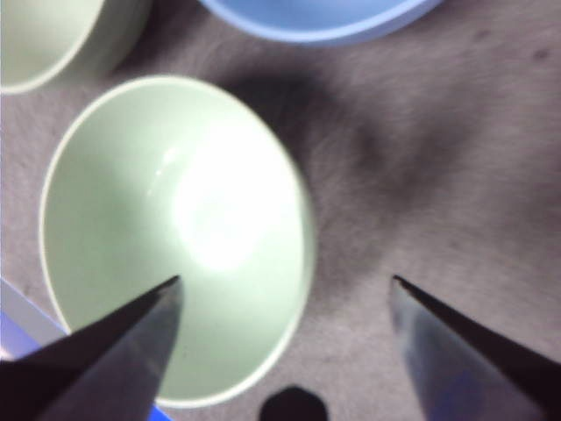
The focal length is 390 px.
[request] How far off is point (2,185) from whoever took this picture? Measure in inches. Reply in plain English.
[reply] From where the picture was taken, point (2,185) is about 11.3 inches away.
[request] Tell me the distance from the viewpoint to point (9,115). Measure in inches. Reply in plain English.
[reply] Seen from the camera, point (9,115) lies at a depth of 11.0 inches.
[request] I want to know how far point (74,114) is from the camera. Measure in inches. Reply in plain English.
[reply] From the viewpoint of this photo, point (74,114) is 10.1 inches away.
